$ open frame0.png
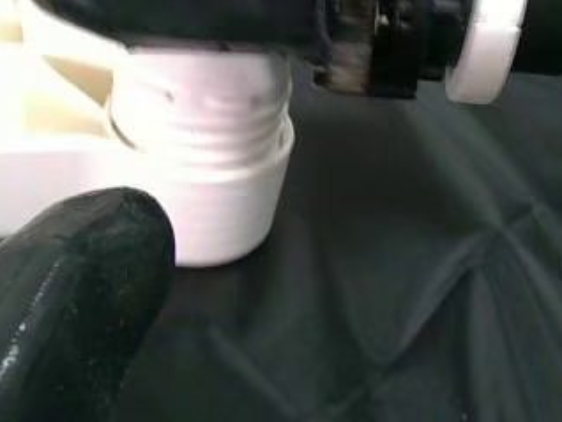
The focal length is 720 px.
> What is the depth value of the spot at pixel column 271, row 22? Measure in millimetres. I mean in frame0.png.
137 millimeters.
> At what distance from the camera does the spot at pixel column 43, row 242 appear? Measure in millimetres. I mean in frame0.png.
77 millimeters.
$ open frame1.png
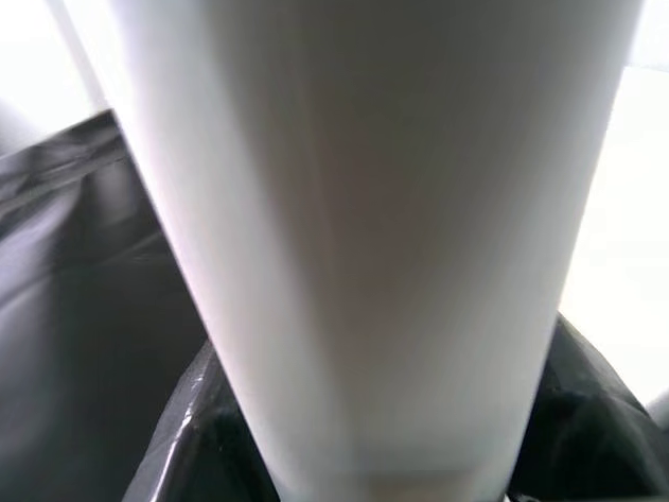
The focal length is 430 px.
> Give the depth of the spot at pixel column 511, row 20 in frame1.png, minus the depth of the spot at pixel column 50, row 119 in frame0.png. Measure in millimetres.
-165 millimeters.
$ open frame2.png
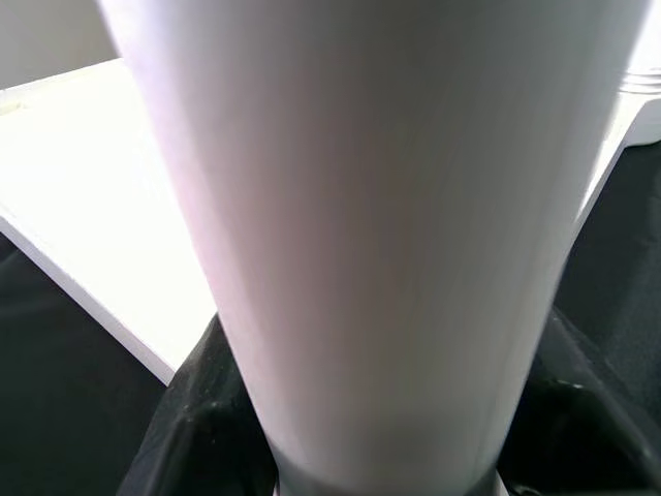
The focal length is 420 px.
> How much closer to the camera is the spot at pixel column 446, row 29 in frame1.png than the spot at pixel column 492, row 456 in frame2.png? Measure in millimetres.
26 millimeters.
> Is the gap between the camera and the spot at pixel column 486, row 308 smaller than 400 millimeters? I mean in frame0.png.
Yes.
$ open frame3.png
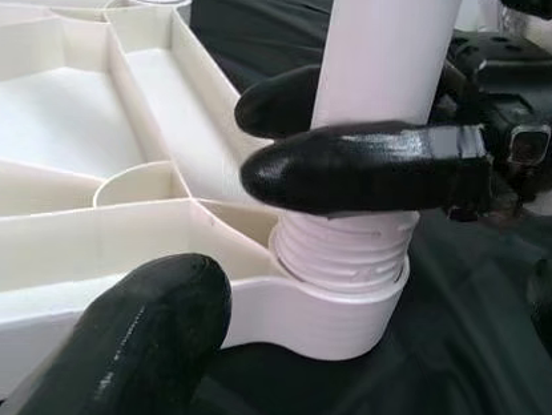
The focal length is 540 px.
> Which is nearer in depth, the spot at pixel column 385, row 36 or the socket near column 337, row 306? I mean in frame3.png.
The spot at pixel column 385, row 36.
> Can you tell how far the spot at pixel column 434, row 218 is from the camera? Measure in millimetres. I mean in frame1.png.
44 millimeters.
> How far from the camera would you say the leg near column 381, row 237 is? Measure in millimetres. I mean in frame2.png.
49 millimeters.
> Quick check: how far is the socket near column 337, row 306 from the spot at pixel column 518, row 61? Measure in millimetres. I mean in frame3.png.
95 millimeters.
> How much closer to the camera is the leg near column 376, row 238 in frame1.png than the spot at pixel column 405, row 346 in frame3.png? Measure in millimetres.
160 millimeters.
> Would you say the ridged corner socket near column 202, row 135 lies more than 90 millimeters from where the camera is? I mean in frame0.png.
Yes.
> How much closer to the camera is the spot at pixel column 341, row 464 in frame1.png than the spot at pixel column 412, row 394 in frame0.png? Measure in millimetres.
123 millimeters.
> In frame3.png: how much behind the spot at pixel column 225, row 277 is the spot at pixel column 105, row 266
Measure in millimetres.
86 millimeters.
